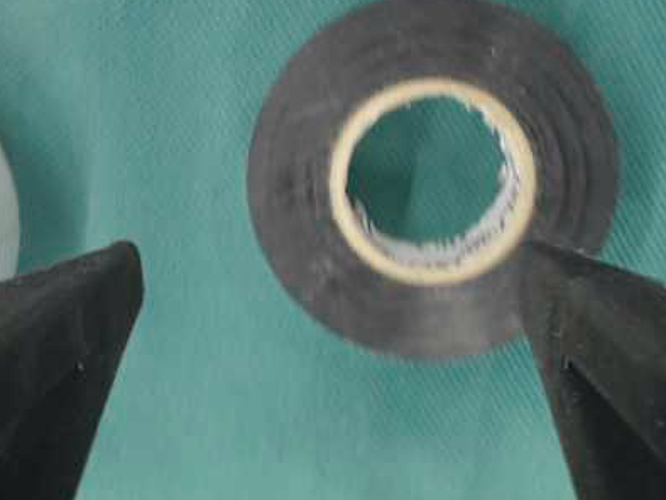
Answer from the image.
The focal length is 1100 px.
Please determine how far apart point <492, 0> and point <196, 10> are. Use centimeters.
5.5 cm
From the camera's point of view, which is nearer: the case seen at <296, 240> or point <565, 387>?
Not found
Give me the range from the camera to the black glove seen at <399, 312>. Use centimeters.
Black glove not found
